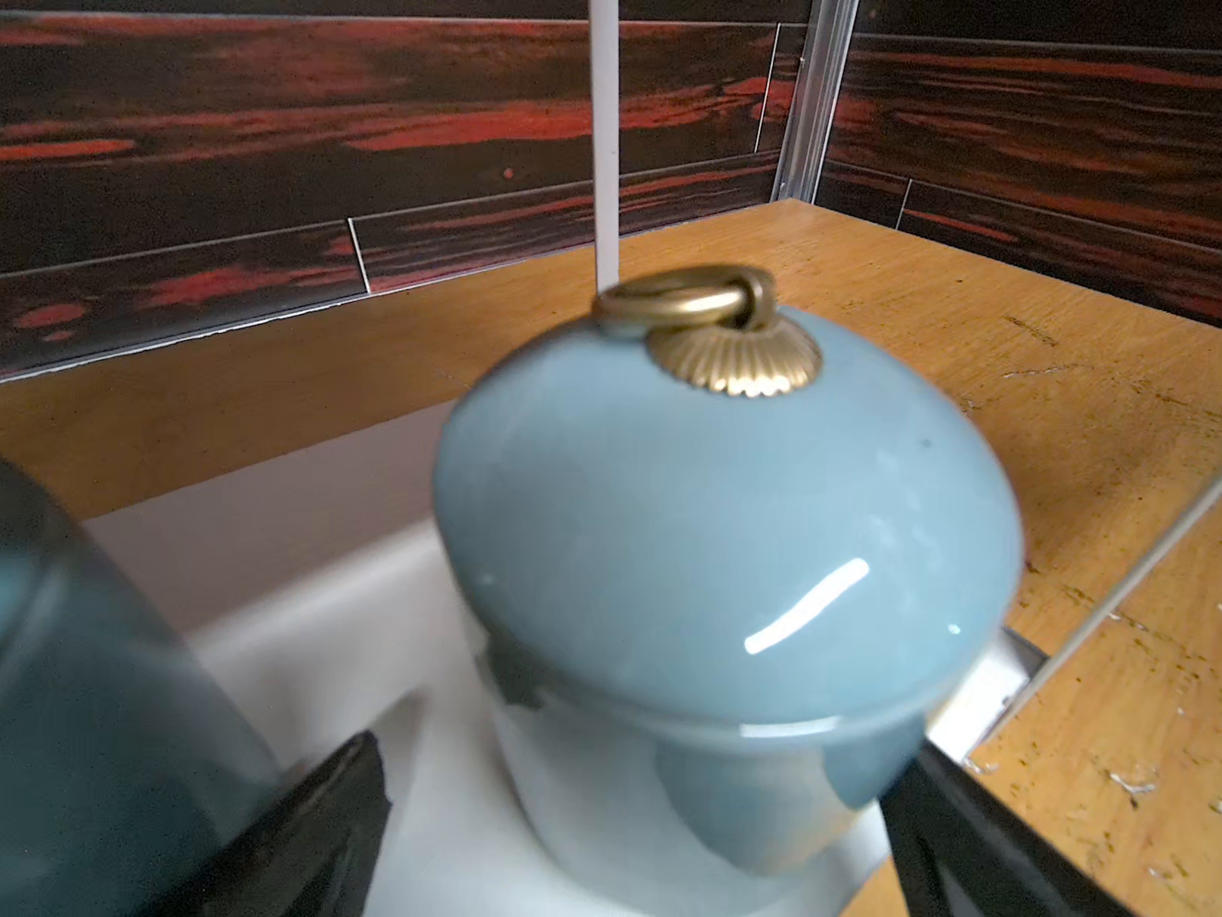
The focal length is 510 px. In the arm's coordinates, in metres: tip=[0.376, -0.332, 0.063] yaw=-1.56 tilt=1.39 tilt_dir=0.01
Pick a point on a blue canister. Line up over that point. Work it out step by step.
Blue canister: pixel (725, 510)
Where the gripper would land: (625, 755)
Offset right in the image ≈ 0.008 m
Offset up in the image ≈ -0.007 m (as if seen from straight overhead; perspective puts the point's pixel above the landing spot)
Image right, in the arm's axes = (cos(yaw), sin(yaw)) = (cos(-1.56), sin(-1.56)) = (0.011, -1.000)
Image up, in the arm's axes = (-sin(yaw), cos(yaw)) = (1.000, 0.011)
Move = offset right × image right + offset up × image up = 0.008 × (0.011, -1.000) + (-0.007) × (1.000, 0.011) = (-0.007, -0.008) m
Goal = tip + move = (0.376, -0.332) + (-0.007, -0.008) = (0.369, -0.340) m
Length of the move = √((-0.007)² + (-0.008)²) = 0.011 m
Lined up before the move (within 0.02 m)? 0.011 < 0.02, so yes
